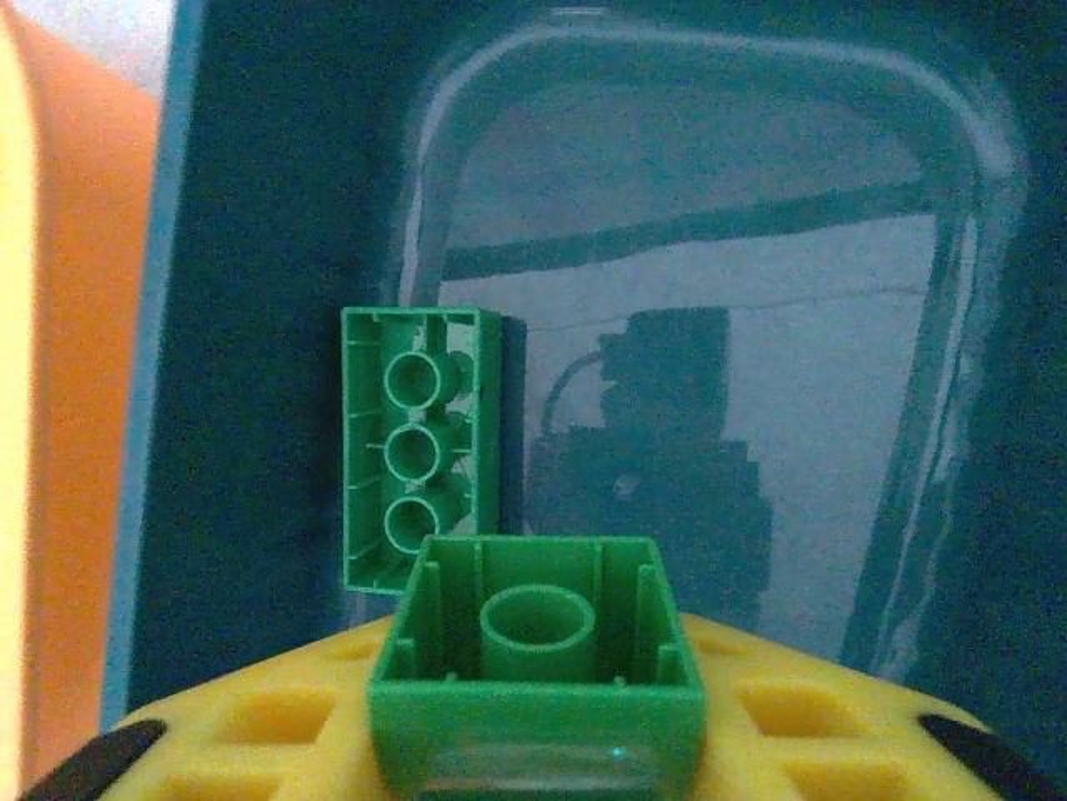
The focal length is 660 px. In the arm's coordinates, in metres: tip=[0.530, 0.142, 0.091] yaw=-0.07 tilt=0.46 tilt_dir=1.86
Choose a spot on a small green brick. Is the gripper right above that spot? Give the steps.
Small green brick: pixel (534, 659)
Where the gripper would land: (536, 650)
Error right in the image ~ 0.003 m
Error up in the image ~ 0.008 m
Image right, in the arm's axes = (cos(yaw), sin(yaw)) = (cos(-0.07), sin(-0.07)) = (0.998, -0.070)
Image up, in the arm's axes = (-sin(yaw), cos(yaw)) = (0.070, 0.998)
Move = error right * image right + error up * image up = 0.003 * (0.998, -0.070) + 0.008 * (0.070, 0.998) = (0.004, 0.008) m
New position = tip + move = (0.530, 0.142) + (0.004, 0.008) = (0.534, 0.150) m
Length of the move = sqrt(0.004**2 + 0.008**2) = 0.009 m
Lined up (within 0.02 m)? 0.009 < 0.02, so yes
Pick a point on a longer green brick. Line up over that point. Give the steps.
Longer green brick: pixel (417, 451)
Where the gripper would land: (536, 650)
Error right in the image ~ -0.036 m
Error up in the image ~ 0.024 m
Image right, in the arm's axes = (cos(yaw), sin(yaw)) = (cos(-0.07), sin(-0.07)) = (0.998, -0.070)
Image up, in the arm's axes = (-sin(yaw), cos(yaw)) = (0.070, 0.998)
Move = error right * image right + error up * image up = -0.036 * (0.998, -0.070) + 0.024 * (0.070, 0.998) = (-0.034, 0.026) m
New position = tip + move = (0.530, 0.142) + (-0.034, 0.026) = (0.496, 0.168) m
Length of the move = sqrt((-0.034)**2 + 0.026**2) = 0.043 m
Lined up before moving (within 0.02 m)? 0.043 >= 0.02, so no
